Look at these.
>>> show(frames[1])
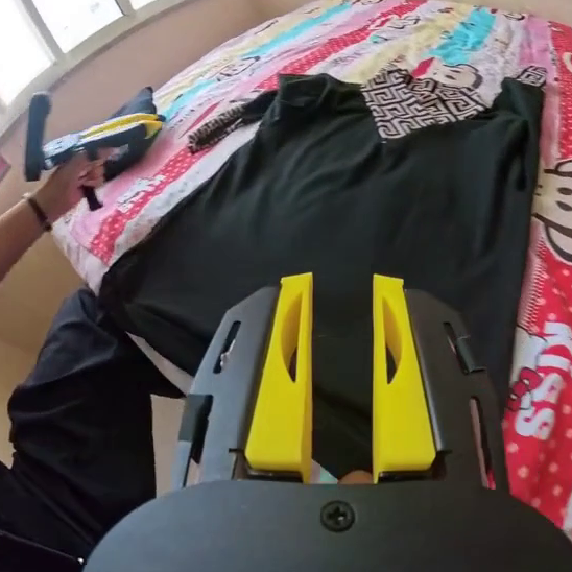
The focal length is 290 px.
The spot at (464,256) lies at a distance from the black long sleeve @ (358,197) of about 5.8in.
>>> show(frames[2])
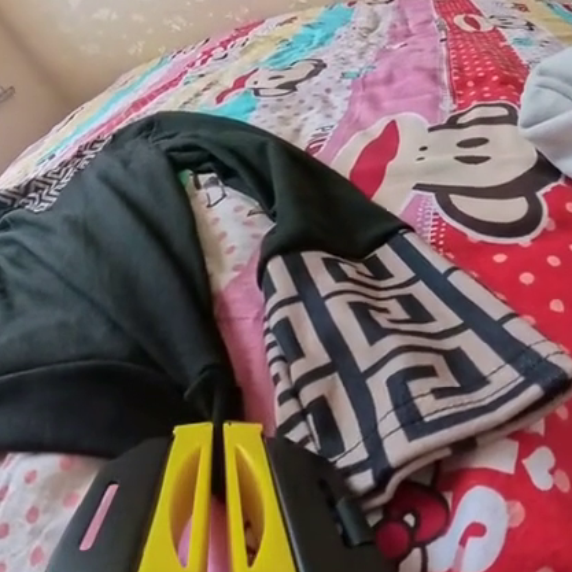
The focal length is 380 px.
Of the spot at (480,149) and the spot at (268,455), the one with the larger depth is the spot at (480,149).
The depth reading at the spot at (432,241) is 8.6in.
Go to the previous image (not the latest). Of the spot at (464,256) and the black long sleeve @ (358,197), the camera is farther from the black long sleeve @ (358,197).
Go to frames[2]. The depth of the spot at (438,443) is 3.9in.
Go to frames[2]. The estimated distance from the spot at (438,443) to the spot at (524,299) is 4.1in.
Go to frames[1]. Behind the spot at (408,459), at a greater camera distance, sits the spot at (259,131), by 16.2in.
